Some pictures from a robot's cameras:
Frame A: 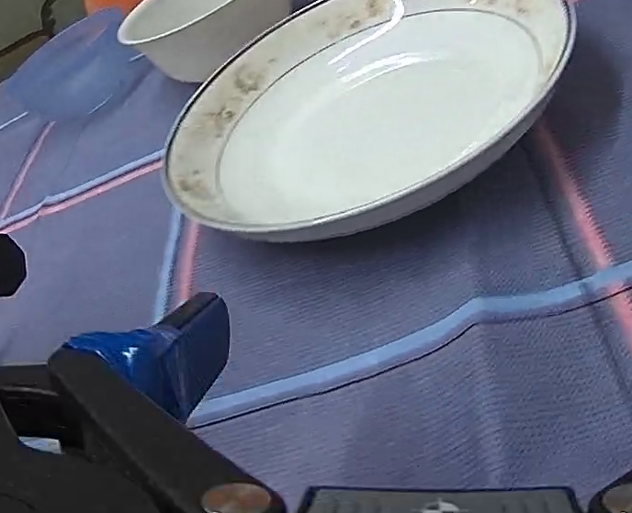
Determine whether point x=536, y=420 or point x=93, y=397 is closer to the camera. point x=93, y=397
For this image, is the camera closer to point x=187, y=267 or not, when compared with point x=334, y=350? no
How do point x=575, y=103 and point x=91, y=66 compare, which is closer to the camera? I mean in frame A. point x=575, y=103
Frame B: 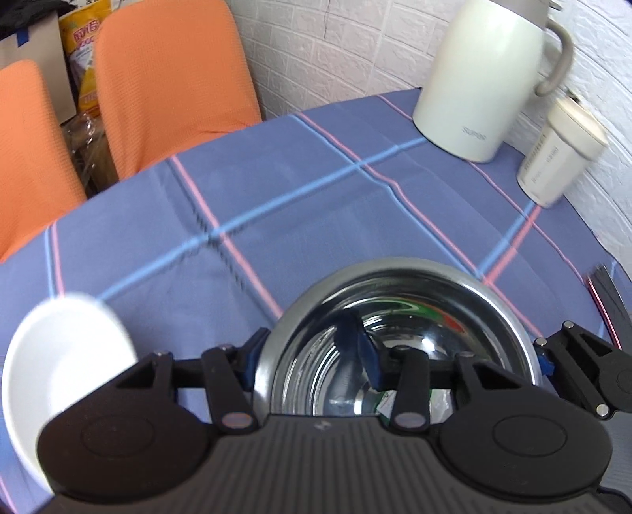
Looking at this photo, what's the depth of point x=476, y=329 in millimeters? roughly 141 mm
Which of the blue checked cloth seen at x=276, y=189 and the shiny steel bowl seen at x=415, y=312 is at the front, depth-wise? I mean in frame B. the shiny steel bowl
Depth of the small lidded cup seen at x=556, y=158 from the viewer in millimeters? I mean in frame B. roughly 257 mm
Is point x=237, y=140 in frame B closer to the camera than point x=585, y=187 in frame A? no
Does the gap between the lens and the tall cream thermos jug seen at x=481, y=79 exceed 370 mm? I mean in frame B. no
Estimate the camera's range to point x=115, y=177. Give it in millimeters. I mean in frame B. roughly 703 mm
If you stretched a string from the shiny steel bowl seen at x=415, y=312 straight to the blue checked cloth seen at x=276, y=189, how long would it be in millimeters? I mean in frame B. roughly 161 mm
